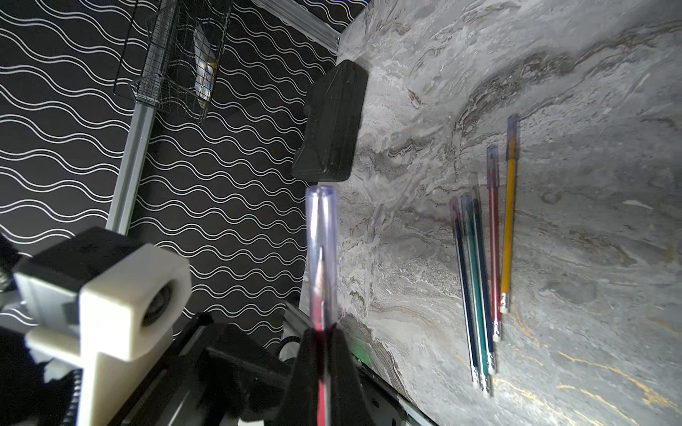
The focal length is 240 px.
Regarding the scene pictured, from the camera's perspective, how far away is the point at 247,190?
1.950ft

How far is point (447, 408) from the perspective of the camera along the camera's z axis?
26.8cm

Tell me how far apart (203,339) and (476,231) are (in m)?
0.280

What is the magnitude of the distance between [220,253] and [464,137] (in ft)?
1.751

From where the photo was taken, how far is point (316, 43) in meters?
0.716

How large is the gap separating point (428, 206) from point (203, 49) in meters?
0.449

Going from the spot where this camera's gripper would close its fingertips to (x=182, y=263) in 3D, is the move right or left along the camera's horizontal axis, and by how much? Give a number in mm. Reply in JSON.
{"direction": "left", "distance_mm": 63}

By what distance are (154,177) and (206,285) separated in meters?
0.244

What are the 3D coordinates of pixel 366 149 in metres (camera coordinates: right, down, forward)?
(0.072, -0.110, 0.481)

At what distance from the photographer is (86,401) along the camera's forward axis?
0.091 meters

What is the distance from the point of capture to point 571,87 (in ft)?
0.752

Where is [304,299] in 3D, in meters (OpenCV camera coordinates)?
(-0.062, 0.203, 0.574)

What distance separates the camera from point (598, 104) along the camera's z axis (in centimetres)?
21.1

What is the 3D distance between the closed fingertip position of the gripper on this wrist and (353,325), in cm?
35.6

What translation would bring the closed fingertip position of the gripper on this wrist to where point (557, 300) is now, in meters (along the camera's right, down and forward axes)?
(0.200, 0.025, 0.115)

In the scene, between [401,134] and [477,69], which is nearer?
[477,69]

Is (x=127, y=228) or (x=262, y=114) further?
(x=262, y=114)

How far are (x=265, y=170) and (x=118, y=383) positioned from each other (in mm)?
547

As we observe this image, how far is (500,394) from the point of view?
0.231m

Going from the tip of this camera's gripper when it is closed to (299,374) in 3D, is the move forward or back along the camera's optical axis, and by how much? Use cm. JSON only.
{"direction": "back", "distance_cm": 2.6}

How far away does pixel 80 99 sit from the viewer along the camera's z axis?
0.434 meters

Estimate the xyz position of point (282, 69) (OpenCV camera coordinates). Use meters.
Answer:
(-0.131, -0.355, 0.655)

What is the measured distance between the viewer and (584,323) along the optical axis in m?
0.195

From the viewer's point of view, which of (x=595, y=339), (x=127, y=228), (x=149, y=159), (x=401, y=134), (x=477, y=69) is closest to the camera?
(x=595, y=339)

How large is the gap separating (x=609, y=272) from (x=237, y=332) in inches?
11.31

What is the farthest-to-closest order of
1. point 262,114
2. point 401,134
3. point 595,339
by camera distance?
point 262,114
point 401,134
point 595,339

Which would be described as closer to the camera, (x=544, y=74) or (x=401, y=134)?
(x=544, y=74)
